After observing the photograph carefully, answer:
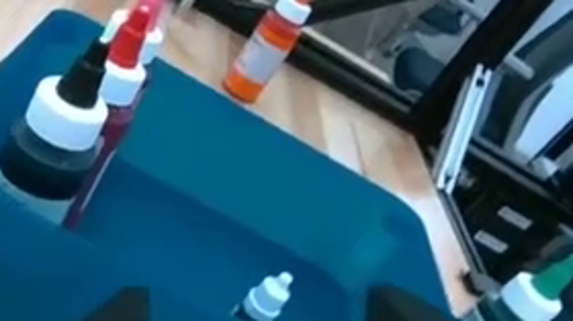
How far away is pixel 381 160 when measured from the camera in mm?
687

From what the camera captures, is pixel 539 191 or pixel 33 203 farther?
pixel 539 191

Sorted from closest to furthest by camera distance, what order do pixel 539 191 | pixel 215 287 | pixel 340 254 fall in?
pixel 215 287, pixel 340 254, pixel 539 191

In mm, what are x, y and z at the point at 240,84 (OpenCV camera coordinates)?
(-43, -66, 592)

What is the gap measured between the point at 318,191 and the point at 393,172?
0.270 meters

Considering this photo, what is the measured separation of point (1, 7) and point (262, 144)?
0.760 ft

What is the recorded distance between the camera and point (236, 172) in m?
0.418

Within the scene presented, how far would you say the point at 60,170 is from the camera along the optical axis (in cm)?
23.6

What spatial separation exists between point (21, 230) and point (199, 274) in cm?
15.4

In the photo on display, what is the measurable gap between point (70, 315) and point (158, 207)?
15.1 centimetres

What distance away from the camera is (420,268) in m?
0.389

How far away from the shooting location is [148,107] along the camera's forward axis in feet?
1.301

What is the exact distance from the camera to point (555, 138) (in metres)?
2.830

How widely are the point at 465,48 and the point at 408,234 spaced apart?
423 millimetres

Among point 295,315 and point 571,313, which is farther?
point 571,313

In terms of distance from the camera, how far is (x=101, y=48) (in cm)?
23.0

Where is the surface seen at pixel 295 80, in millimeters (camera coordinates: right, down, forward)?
(7, -85, 731)

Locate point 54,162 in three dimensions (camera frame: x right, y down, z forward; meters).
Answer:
(-0.085, 0.001, 0.234)

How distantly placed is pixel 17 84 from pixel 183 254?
0.432 feet

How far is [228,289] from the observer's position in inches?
14.65

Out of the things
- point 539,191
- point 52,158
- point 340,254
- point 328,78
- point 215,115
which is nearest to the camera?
point 52,158

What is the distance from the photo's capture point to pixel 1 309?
0.248 m
